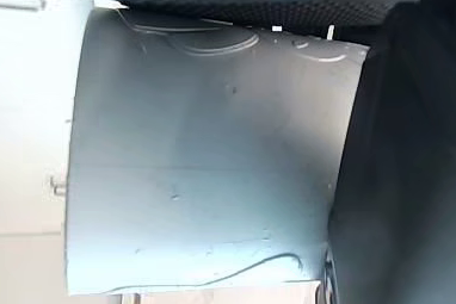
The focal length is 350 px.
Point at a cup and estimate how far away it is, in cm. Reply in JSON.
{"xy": [192, 165], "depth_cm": 6.9}
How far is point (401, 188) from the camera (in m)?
0.050
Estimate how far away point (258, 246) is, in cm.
7.3
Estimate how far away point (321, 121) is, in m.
0.076
